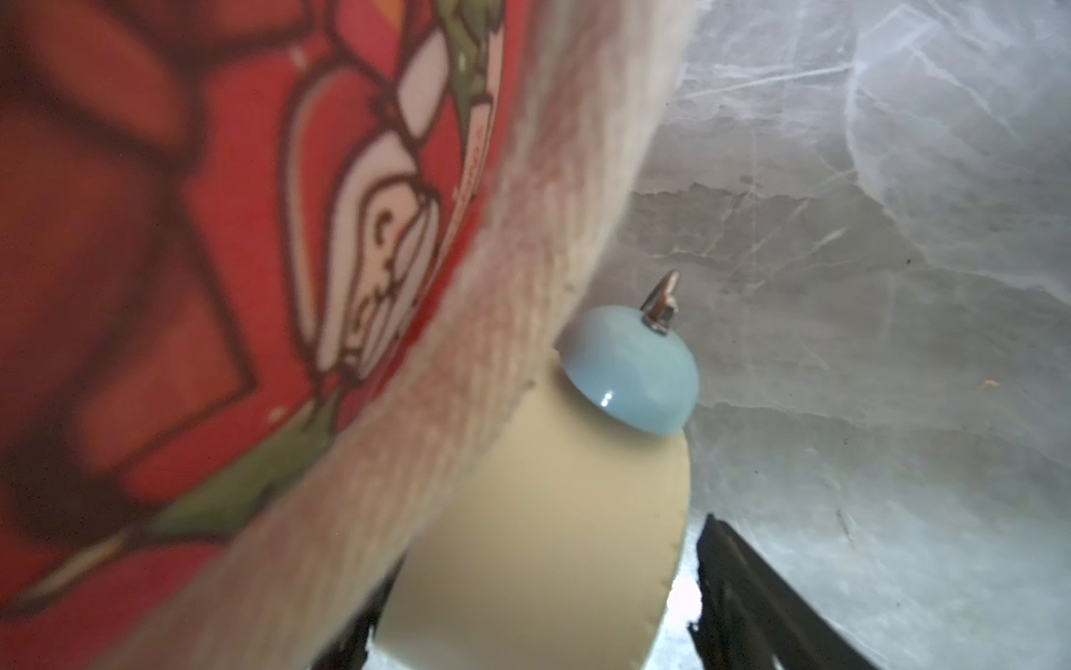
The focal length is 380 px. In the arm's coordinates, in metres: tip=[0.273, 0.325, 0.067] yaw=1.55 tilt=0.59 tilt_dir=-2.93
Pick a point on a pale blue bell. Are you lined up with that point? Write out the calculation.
Pale blue bell: pixel (631, 377)
Spot straight below the gripper: (535, 548)
Offset right in the picture ≈ 0.022 m
Offset up in the picture ≈ 0.040 m
Picture right, in the arm's axes = (cos(yaw), sin(yaw)) = (cos(1.55), sin(1.55)) = (0.021, 1.000)
Picture up, in the arm's axes = (-sin(yaw), cos(yaw)) = (-1.000, 0.021)
Move = offset right × picture right + offset up × picture up = 0.022 × (0.021, 1.000) + 0.040 × (-1.000, 0.021) = (-0.040, 0.023) m
Target = tip + move = (0.273, 0.325) + (-0.040, 0.023) = (0.233, 0.348) m
Distance to move = √((-0.040)² + 0.023²) = 0.046 m
Lined up (within 0.02 m)? 0.046 ≥ 0.02, so no
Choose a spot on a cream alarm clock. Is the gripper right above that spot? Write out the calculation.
Cream alarm clock: pixel (550, 522)
Spot straight below the gripper: (535, 548)
Offset right in the picture ≈ 0.007 m
Offset up in the picture ≈ 0.014 m
Picture right, in the arm's axes = (cos(yaw), sin(yaw)) = (cos(1.55), sin(1.55)) = (0.021, 1.000)
Picture up, in the arm's axes = (-sin(yaw), cos(yaw)) = (-1.000, 0.021)
Move = offset right × picture right + offset up × picture up = 0.007 × (0.021, 1.000) + 0.014 × (-1.000, 0.021) = (-0.014, 0.007) m
Target = tip + move = (0.273, 0.325) + (-0.014, 0.007) = (0.259, 0.332) m
Distance to move = √((-0.014)² + 0.007²) = 0.016 m
Lined up (within 0.02 m)? 0.016 < 0.02, so yes
